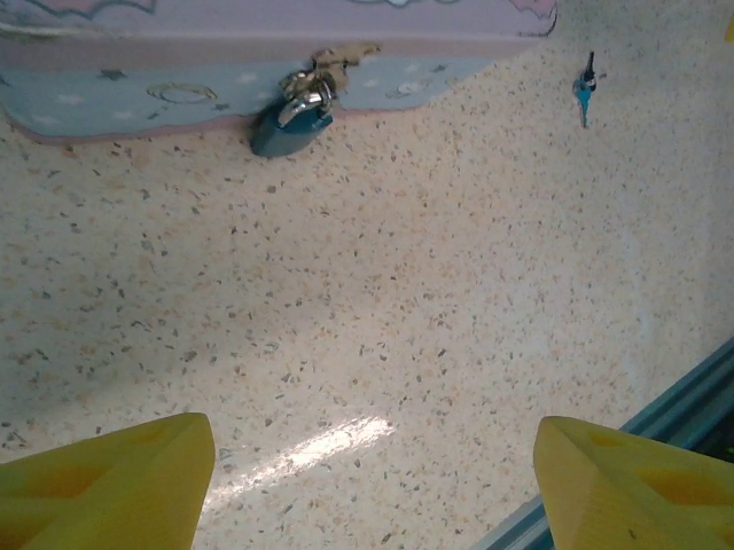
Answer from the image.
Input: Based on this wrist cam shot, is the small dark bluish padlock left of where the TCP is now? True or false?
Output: True.
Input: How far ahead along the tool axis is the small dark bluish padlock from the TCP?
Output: Approx. 9.4 centimeters.
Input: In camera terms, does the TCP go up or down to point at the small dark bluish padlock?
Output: Up.
